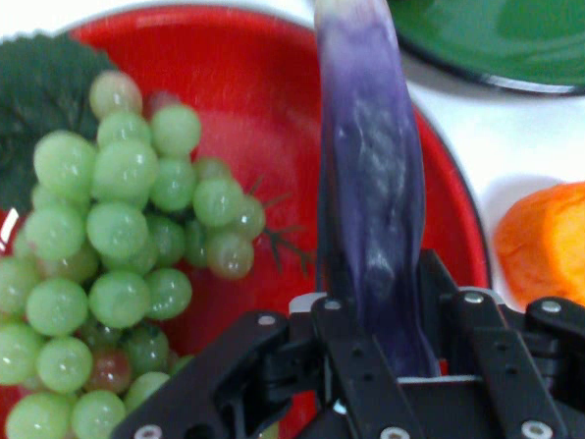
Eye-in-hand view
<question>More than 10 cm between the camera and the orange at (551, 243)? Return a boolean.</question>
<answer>true</answer>
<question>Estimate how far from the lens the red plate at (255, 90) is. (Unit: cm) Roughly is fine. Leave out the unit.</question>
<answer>27</answer>
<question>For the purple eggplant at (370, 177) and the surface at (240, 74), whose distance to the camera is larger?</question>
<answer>surface at (240, 74)</answer>
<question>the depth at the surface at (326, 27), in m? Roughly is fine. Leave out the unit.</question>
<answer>0.20</answer>
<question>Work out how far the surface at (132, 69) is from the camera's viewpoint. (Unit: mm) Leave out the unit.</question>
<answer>259</answer>
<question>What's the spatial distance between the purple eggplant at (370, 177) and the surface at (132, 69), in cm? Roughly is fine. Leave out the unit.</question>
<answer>13</answer>
